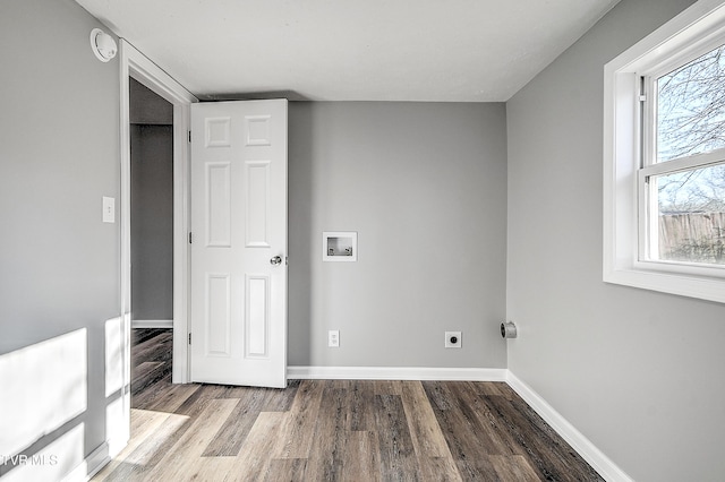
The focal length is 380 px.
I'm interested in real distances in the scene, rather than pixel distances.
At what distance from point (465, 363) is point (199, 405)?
78.0 inches

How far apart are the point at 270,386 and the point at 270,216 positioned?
127cm

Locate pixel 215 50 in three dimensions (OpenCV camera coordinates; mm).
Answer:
(-845, -1100, 2211)

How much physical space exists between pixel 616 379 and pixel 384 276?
168cm

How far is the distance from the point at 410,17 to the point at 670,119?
1240 mm

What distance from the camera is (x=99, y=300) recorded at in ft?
6.19

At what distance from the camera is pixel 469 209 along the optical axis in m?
3.07

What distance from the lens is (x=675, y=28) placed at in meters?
1.43

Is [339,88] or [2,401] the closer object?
[2,401]

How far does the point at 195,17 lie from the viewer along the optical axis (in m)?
1.88

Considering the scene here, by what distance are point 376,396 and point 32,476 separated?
6.15ft

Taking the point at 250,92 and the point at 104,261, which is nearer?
the point at 104,261

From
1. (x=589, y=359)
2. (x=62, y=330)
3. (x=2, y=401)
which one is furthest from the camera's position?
(x=589, y=359)

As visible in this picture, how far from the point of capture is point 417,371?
307 centimetres

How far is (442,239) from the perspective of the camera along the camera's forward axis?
308 cm

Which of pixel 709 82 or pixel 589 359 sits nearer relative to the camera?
pixel 709 82

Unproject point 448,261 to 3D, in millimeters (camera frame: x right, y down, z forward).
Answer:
(687, 168, 3082)

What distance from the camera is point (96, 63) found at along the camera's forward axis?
1872mm

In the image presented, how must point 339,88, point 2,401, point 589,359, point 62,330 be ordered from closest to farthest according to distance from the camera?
1. point 2,401
2. point 62,330
3. point 589,359
4. point 339,88

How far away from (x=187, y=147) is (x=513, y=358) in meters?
2.96

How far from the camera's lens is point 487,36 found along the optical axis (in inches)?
81.1

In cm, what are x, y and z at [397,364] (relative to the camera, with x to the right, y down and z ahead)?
(28, 100, 308)

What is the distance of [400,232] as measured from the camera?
10.1 ft
